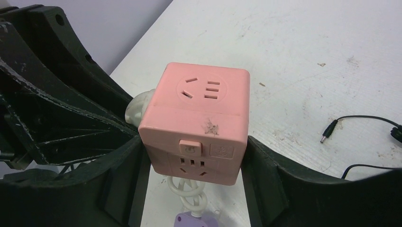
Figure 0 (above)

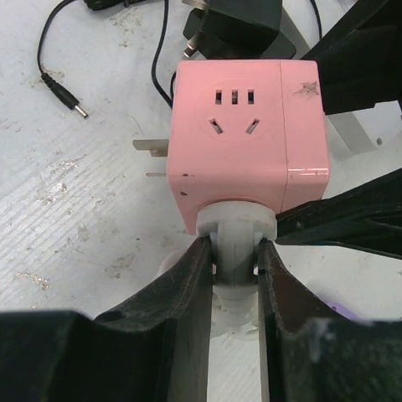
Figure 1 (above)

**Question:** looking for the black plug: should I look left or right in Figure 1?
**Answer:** Left.

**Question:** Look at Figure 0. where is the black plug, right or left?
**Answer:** Right.

